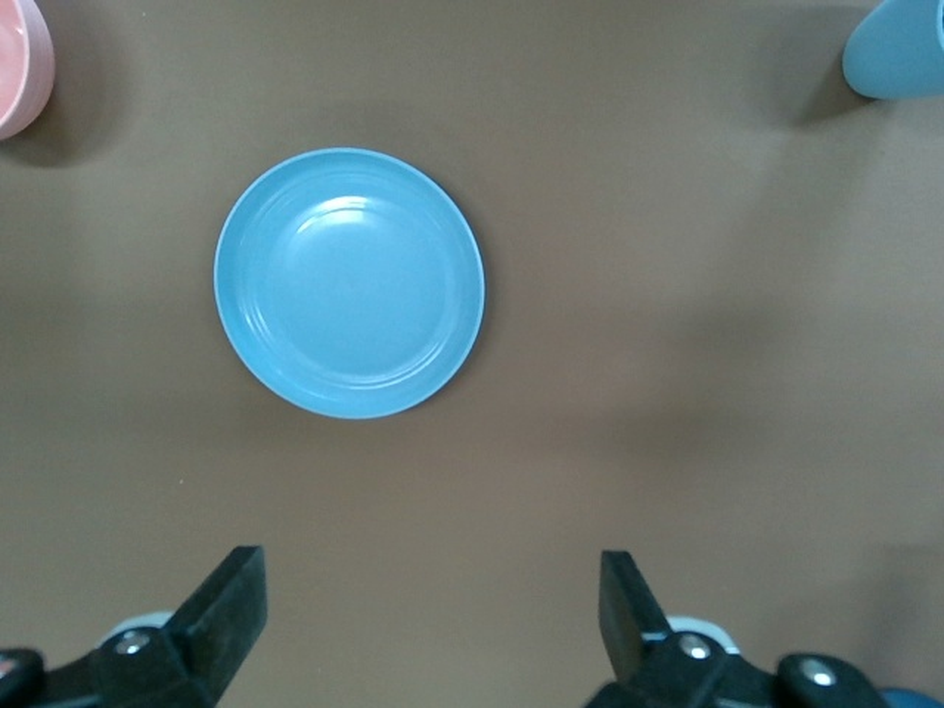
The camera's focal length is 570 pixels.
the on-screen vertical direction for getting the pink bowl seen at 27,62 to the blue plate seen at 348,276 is down
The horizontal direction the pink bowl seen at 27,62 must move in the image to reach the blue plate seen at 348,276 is right.
